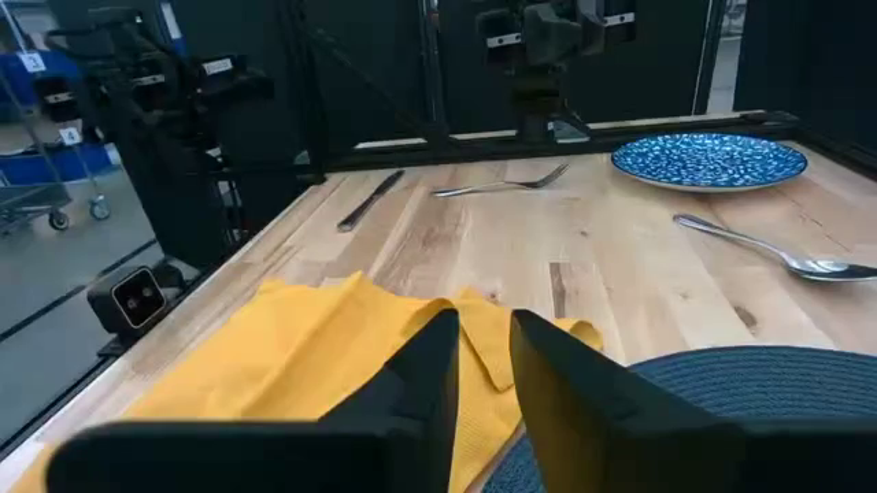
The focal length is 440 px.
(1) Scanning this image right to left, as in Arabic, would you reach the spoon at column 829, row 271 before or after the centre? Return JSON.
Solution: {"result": "before"}
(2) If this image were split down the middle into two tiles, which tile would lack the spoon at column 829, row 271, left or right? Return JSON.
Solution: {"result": "left"}
